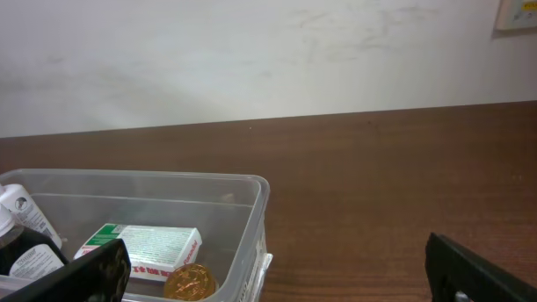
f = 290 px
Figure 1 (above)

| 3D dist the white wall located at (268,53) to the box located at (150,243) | 41.6 cm |
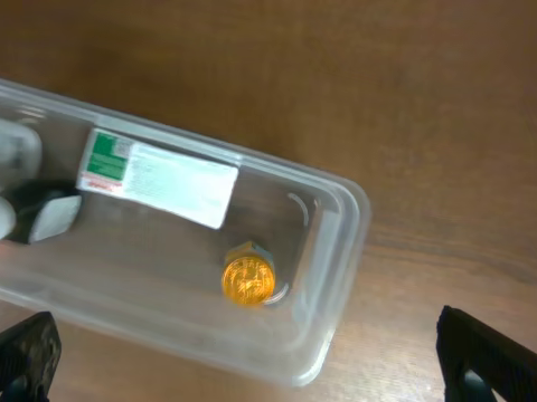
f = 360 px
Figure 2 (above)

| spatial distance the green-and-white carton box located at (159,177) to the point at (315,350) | 17.2 cm |
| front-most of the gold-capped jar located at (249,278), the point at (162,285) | the gold-capped jar located at (249,278) |
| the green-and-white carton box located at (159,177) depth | 28.4 cm |
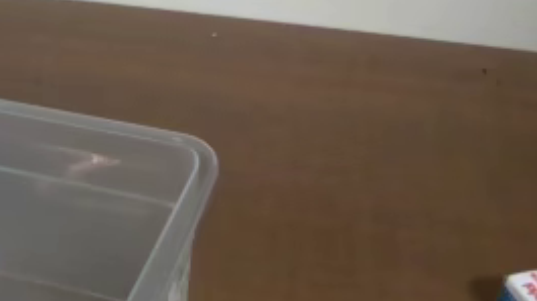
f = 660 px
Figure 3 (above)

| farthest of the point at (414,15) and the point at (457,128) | the point at (414,15) |
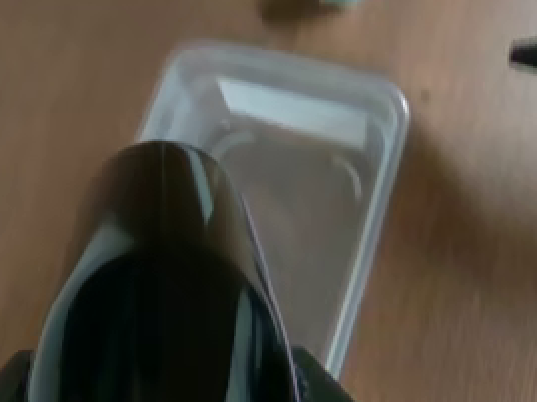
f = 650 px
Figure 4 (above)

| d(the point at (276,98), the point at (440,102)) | 11.7 cm |
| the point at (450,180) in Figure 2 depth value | 32.9 cm |
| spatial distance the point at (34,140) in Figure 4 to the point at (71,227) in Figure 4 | 7.7 cm |
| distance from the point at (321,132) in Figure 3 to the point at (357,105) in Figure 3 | 5.2 cm |
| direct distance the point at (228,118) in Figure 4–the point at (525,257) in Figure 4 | 20.4 cm |
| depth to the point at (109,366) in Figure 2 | 32.1 cm |
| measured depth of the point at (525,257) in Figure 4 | 41.5 cm |
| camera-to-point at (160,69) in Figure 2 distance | 31.5 cm |
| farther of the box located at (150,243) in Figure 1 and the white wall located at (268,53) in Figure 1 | the white wall |
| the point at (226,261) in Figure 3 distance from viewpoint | 35.6 cm |
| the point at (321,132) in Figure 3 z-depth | 47.4 cm |
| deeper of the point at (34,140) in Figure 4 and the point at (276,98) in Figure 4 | the point at (34,140) in Figure 4 |
